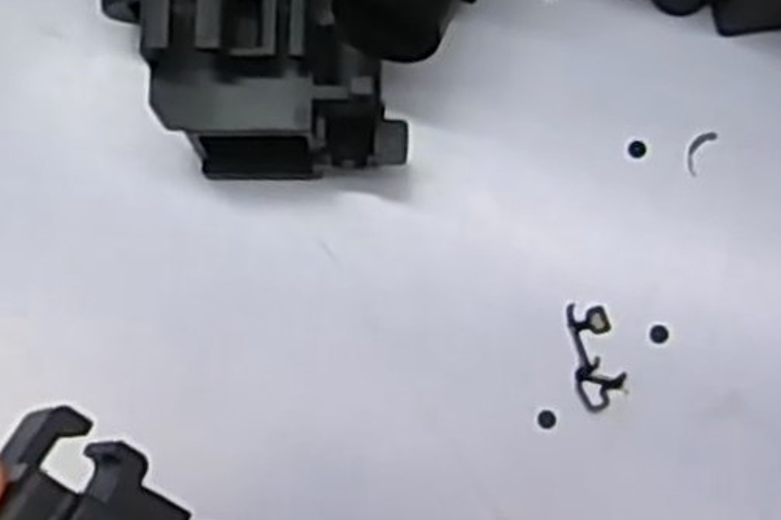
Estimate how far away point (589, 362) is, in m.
0.306
